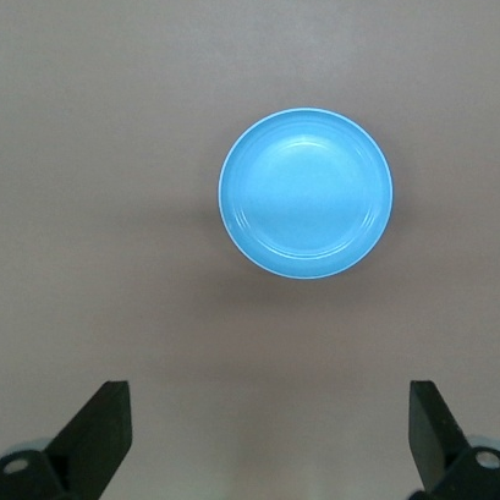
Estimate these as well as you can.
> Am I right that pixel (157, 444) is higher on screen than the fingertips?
Nope
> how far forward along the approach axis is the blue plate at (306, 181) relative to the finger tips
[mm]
400 millimeters
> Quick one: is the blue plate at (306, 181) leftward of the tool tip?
Nope
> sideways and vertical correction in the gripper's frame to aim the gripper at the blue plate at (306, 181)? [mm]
Right 16 millimeters, then up 63 millimeters
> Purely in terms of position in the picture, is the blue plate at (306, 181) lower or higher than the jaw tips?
Higher
